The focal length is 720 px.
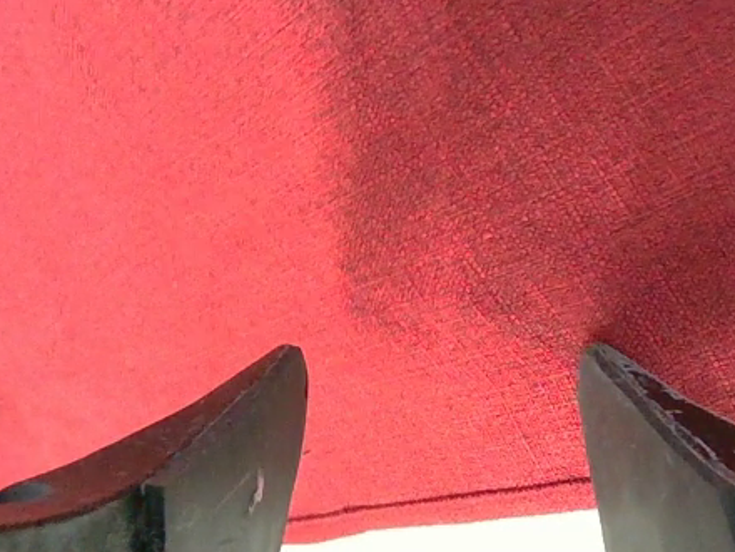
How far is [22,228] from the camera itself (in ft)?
0.72

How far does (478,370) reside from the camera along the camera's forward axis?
161 mm

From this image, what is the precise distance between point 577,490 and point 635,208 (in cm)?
7.4

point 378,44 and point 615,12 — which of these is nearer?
point 615,12

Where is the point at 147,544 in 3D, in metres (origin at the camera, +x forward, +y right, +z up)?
(0.075, -0.022, -0.027)

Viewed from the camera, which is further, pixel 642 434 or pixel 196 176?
pixel 196 176

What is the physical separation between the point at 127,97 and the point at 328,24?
0.205 ft

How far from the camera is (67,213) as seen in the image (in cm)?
20.8

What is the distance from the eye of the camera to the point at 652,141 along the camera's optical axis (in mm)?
117

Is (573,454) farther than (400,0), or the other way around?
(573,454)

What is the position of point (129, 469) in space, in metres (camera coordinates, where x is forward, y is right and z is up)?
(0.087, -0.027, -0.022)

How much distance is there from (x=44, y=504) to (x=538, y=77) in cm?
9.6

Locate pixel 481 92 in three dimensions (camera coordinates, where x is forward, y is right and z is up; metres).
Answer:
(0.130, 0.021, 0.033)

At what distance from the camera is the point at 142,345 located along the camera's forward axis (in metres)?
0.22

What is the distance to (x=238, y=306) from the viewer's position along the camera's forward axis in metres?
0.19

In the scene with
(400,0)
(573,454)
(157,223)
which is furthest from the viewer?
(157,223)

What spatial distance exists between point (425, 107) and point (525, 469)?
0.09 metres

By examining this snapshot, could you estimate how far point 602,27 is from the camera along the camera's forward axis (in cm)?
11.2

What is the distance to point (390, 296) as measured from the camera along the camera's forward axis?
0.16m

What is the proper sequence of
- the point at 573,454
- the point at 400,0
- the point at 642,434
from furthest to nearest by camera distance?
the point at 573,454, the point at 400,0, the point at 642,434

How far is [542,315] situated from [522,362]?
14 millimetres

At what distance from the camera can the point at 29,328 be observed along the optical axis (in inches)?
9.67

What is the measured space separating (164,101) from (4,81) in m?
0.06
